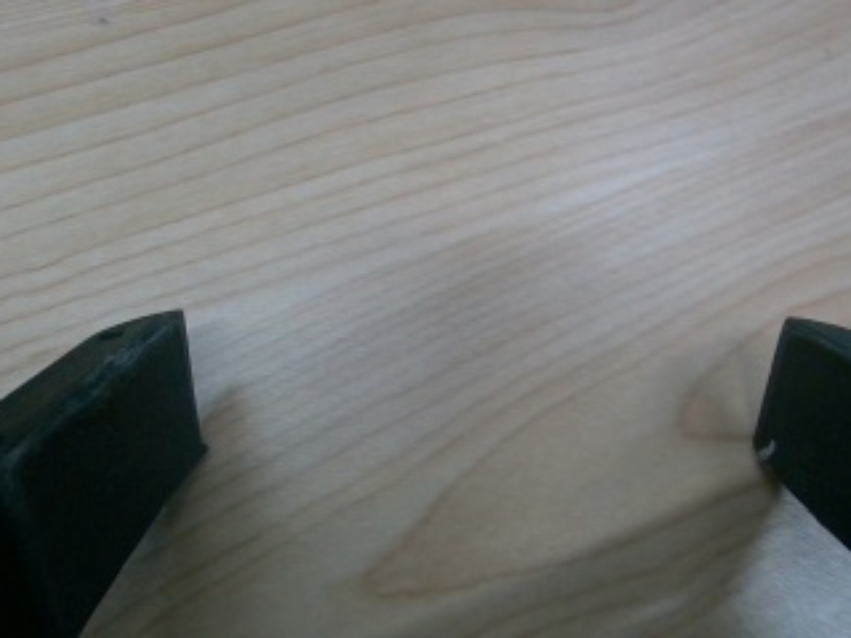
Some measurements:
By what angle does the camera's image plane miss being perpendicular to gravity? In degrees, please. 24
